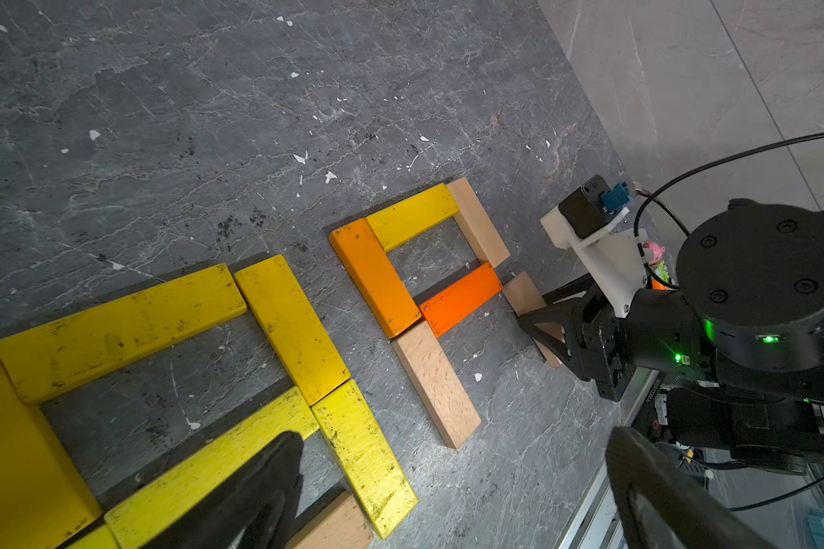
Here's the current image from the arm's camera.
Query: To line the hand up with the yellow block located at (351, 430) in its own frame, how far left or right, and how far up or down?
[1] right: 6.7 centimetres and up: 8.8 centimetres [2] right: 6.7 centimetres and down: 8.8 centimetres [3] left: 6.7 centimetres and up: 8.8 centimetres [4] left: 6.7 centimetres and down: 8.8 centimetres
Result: 4
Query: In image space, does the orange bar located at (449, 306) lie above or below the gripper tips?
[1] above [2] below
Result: 1
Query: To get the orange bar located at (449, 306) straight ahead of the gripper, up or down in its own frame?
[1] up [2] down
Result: 2
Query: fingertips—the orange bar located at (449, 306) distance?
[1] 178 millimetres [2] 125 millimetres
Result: 1
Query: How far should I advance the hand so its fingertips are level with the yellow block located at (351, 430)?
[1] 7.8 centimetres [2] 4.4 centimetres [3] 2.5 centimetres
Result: 1
